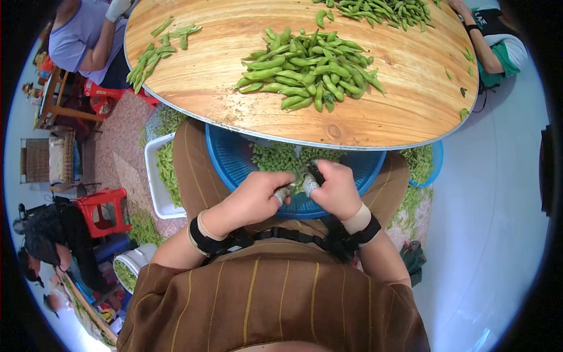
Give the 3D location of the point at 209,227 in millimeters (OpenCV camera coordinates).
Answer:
(-99, 80, 234)

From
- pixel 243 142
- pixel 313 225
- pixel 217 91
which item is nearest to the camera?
pixel 217 91

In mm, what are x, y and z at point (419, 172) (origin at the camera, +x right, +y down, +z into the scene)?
(792, 6, 793)

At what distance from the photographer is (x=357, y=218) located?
0.866ft

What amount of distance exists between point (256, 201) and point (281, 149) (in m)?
0.274

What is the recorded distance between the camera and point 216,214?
0.240 meters

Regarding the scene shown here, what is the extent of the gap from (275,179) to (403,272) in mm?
306

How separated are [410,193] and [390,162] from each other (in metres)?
0.857

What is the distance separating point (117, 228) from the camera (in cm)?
94.2

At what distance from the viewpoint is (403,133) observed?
0.761 ft

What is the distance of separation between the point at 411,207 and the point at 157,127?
180.7 cm

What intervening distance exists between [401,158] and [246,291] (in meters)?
0.424

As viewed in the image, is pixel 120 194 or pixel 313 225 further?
pixel 120 194

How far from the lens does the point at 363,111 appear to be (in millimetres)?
233

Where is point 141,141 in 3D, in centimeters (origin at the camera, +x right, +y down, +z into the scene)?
(-99.0, -21.0, 100.6)

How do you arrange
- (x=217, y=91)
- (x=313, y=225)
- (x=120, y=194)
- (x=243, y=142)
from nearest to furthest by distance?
(x=217, y=91) < (x=313, y=225) < (x=243, y=142) < (x=120, y=194)

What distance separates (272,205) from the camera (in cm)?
25.4

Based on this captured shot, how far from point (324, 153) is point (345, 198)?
0.809 feet

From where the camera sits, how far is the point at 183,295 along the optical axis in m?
0.139

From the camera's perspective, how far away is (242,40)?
9.12 inches

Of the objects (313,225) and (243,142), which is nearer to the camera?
(313,225)

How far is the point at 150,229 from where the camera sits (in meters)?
1.026
